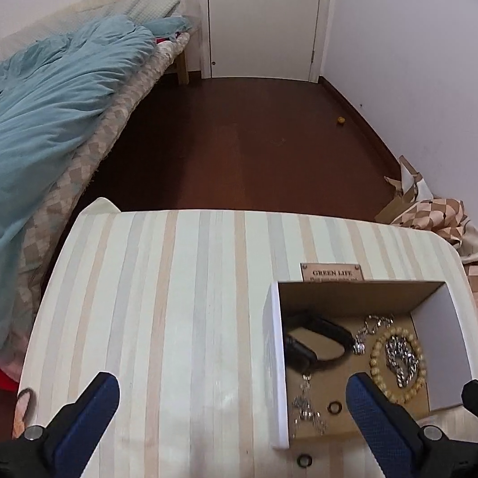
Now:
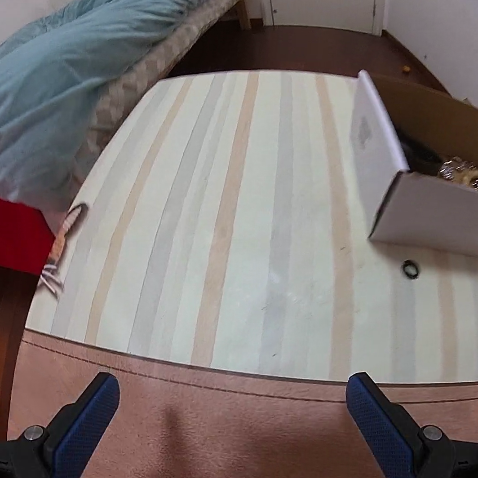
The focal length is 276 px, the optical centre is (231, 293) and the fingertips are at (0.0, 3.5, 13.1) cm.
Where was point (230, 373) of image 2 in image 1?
out of view
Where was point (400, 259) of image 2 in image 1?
[296, 453]
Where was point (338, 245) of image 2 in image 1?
[243, 451]
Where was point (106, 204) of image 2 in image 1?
[51, 391]
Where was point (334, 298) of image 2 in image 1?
out of view
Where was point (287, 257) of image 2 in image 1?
[204, 462]
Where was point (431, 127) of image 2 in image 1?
[344, 300]
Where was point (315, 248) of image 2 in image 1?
[225, 455]
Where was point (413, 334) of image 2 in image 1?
out of view
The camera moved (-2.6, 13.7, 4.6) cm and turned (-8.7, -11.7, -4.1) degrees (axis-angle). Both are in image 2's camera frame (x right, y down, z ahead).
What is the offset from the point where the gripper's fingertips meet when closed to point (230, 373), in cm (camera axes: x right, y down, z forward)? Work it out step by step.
In image 1: out of view, so can't triangulate
Estimated depth ≈ 15.7 cm
Right of the camera ≈ 0.0 cm
Down from the camera ≈ 4.7 cm
Offset = (right, down, depth) - fingertips = (0.0, 4.7, 15.7) - (0.0, 3.5, 13.1) = (0.0, 1.2, 2.6) cm
Between the fingers? no
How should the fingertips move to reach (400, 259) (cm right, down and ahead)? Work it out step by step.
In image 1: (296, 453)
Lens distortion: too large to triangulate
Estimated depth ≈ 16.3 cm
Right of the camera ≈ 11.6 cm
Down from the camera ≈ -2.4 cm
Offset = (right, down, depth) - fingertips = (11.6, -2.4, 16.3) - (0.0, 3.5, 13.1) = (11.6, -5.9, 3.2) cm
Between the fingers? no
